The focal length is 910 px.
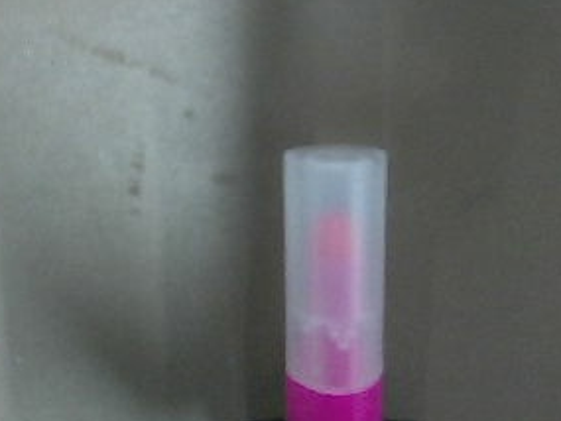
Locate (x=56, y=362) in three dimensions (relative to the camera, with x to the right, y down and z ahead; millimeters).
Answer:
(-39, 27, 162)

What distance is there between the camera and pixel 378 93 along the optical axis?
0.149m

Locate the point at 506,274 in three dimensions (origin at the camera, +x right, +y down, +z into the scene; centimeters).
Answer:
(3.8, 1.1, 15.5)

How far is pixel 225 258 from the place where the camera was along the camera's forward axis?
0.514 feet

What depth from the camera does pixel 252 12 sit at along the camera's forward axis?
14.7 cm

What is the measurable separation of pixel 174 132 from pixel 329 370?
46 millimetres

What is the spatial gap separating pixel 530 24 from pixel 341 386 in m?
0.065

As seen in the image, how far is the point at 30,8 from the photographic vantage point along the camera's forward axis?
0.147 metres

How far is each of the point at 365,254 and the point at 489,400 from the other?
0.130ft

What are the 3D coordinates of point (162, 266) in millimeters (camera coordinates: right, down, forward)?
(-20, 10, 157)

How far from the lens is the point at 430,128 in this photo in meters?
0.150

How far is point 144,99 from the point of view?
0.493ft

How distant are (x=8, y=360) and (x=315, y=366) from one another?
57 mm

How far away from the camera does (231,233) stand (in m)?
0.156

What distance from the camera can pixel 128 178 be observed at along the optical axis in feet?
0.503

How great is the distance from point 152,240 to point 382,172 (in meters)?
0.042

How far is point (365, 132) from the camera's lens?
0.151m
